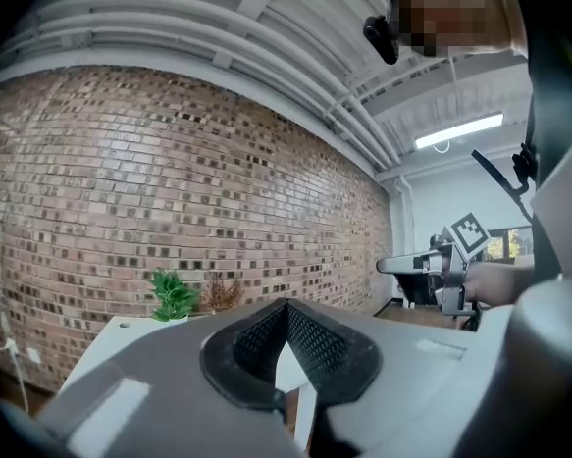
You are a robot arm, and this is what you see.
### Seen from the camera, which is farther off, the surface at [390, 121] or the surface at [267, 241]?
the surface at [390, 121]

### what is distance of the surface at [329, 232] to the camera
1.40 m

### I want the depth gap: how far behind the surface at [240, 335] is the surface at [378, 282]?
2.01 m

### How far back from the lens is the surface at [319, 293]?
1.24 m

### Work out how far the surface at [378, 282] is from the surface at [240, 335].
2.64 m

